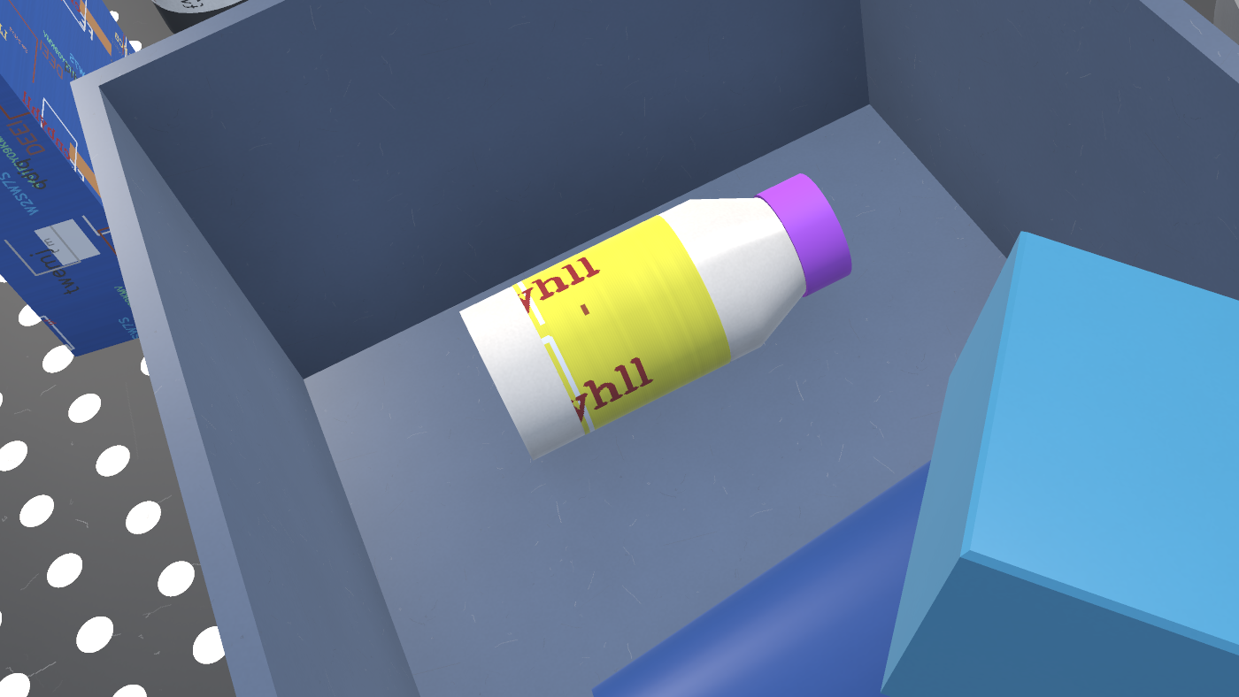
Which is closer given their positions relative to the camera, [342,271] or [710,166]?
[342,271]

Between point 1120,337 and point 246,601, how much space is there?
144mm

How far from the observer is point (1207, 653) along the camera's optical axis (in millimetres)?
178

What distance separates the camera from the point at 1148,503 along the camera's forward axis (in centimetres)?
19.0

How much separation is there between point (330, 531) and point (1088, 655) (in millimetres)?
188

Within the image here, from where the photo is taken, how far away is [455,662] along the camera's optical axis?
0.334 m

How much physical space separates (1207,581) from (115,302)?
1.076 ft

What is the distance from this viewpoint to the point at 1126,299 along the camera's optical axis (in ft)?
0.715

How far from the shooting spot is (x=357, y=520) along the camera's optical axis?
36.5 cm

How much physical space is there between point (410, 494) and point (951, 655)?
0.655 ft

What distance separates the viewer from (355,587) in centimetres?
31.6

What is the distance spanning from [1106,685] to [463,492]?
206mm

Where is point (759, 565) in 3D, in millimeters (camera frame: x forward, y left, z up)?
(332, -34, -53)

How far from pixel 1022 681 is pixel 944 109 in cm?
20.3

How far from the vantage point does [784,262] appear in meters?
0.346

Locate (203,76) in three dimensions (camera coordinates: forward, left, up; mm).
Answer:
(315, 96, 63)

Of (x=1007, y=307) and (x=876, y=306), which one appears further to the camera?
(x=876, y=306)

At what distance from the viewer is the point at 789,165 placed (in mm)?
407

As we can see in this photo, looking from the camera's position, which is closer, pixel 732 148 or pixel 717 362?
pixel 717 362

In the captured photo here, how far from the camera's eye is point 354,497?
0.369m

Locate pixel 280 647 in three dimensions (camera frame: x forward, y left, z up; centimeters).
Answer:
(22.3, 5.5, -4.9)

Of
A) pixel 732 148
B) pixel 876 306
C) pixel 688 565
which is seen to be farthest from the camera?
pixel 732 148

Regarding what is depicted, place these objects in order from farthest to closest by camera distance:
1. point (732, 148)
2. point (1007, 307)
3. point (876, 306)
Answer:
point (732, 148)
point (876, 306)
point (1007, 307)
